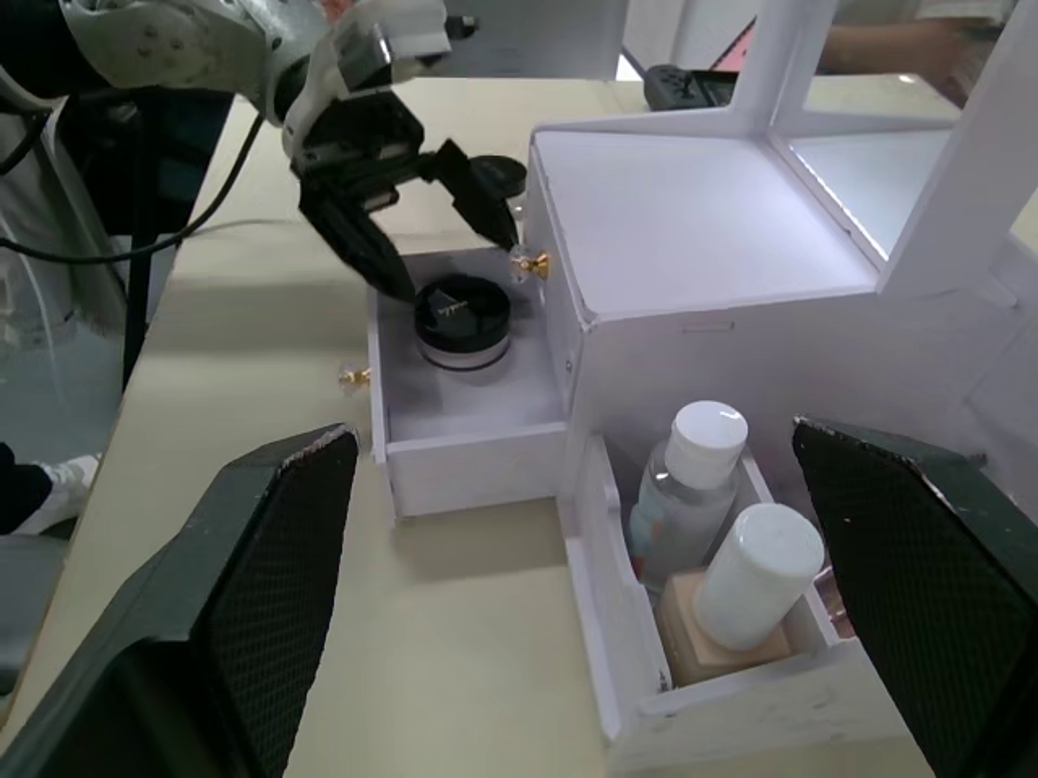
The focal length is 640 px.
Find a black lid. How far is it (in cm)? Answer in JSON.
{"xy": [463, 312], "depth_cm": 34.6}
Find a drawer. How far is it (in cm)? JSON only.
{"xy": [823, 696], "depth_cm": 19.7}
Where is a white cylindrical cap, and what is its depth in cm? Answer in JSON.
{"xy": [769, 558], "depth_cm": 16.5}
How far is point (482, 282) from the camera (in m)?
0.363
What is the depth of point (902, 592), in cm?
7.6
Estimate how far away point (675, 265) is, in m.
0.252
